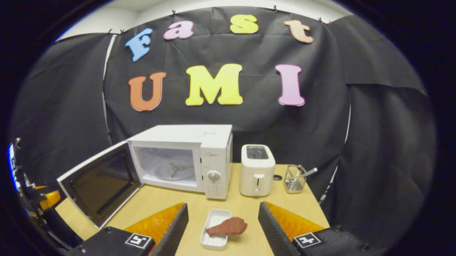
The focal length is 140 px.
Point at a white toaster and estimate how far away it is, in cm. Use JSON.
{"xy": [257, 170], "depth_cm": 47.1}
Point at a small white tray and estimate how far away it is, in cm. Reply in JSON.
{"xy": [214, 242], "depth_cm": 31.5}
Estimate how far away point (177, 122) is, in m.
0.902
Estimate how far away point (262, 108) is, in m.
0.785
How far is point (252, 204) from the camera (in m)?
0.481
